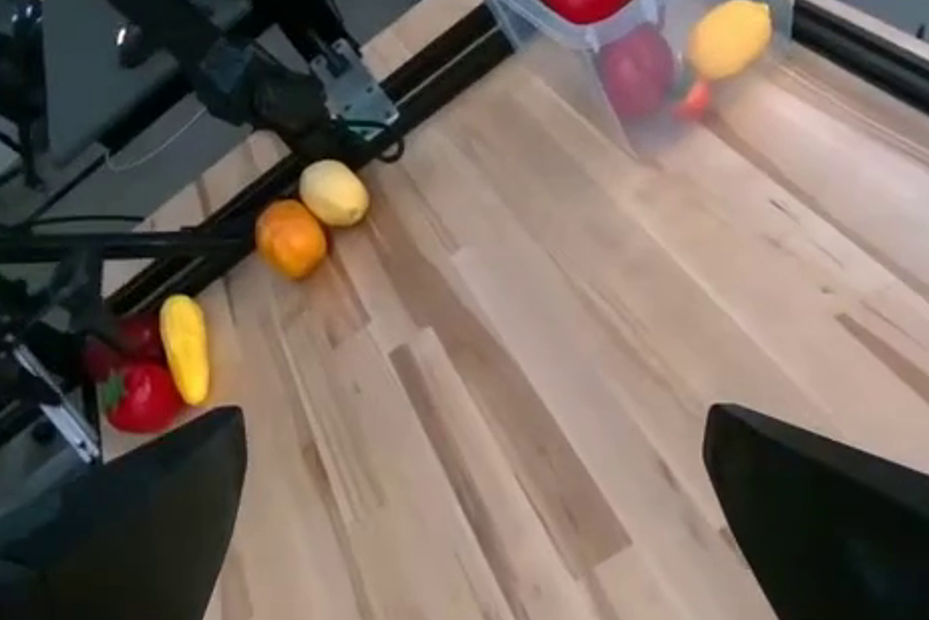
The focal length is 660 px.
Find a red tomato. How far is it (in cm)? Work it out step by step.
Location: (143, 403)
Opposite edges: (103, 396), (179, 396)
Size in pixels = 179 - 103 = 76 px
Actual size: about 6.9 cm
Depth = focal length * actual size / size in pixels = 660 * 6.9 / 76 = 59.9 cm
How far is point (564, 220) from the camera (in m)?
0.529
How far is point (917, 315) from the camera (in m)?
0.379
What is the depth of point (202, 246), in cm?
66.9
